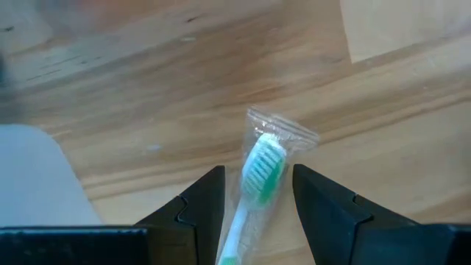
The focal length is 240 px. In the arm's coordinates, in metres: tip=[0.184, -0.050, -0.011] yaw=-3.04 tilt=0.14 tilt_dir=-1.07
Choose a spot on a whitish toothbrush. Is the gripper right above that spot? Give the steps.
Whitish toothbrush: pixel (263, 165)
Spot straight below the gripper: (263, 172)
Error right in the image ≈ 0.000 m
Error up in the image ≈ 0.004 m
Image right, in the arm's axes = (cos(yaw), sin(yaw)) = (cos(-3.04), sin(-3.04)) = (-0.995, -0.101)
Image up, in the arm's axes = (-sin(yaw), cos(yaw)) = (0.101, -0.995)
Move = error right · image right + error up · image up = 0.000 · (-0.995, -0.101) + 0.004 · (0.101, -0.995) = (0.000, -0.004) m
New position = tip + move = (0.184, -0.050) + (0.000, -0.004) = (0.184, -0.054) m
Distance to move = √(0.000² + (-0.004)²) = 0.004 m
Lined up (within 0.02 m)? 0.004 < 0.02, so yes
